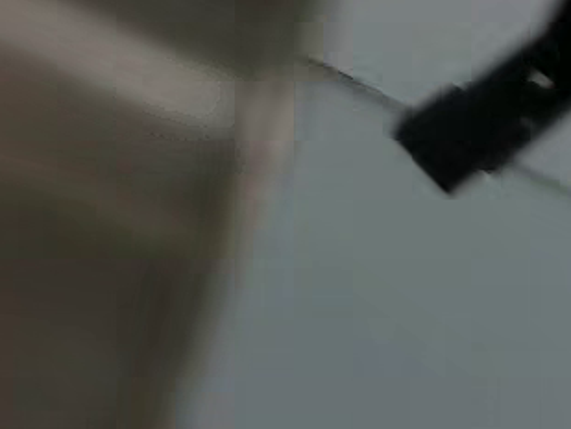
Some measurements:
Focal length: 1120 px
### From where this photo was taken, how far away is the point at <254, 407>?
~601 mm.

### Work out how far the point at <328, 122> is from the camera's viewpoint.
~631 mm.

### Is it more than 1000 mm from the camera to the point at <444, 267>? Yes or no?
No.

